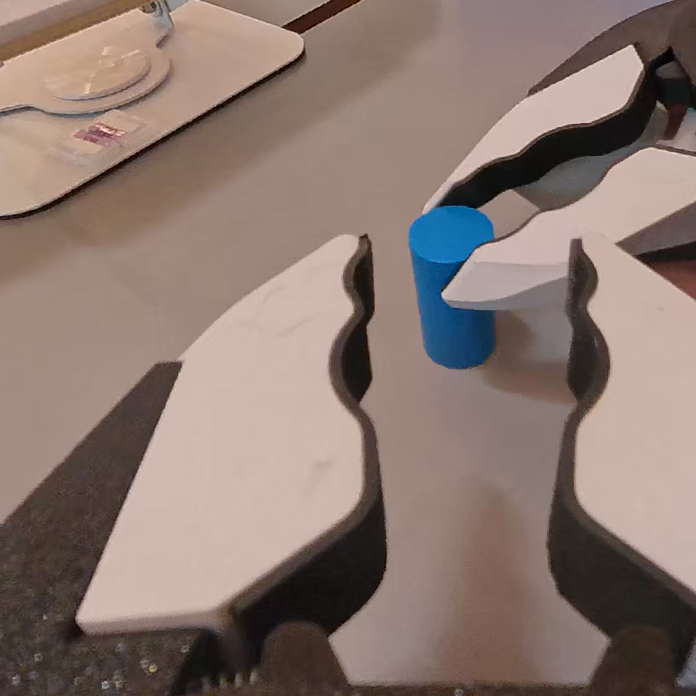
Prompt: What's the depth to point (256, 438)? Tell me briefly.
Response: Point (256, 438) lies at roughly 8.4 centimeters from the camera.

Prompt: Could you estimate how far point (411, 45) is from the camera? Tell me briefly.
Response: The estimated depth of point (411, 45) from the camera is 42.6 centimeters.

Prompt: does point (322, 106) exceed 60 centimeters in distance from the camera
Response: Nope.

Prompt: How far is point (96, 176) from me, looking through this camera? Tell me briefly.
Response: Measured from the camera, point (96, 176) is 37.8 centimeters away.

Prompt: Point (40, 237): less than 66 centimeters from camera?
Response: Yep.

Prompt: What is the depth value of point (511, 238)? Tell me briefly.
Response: Seen from the camera, point (511, 238) lies at a depth of 19.5 centimeters.

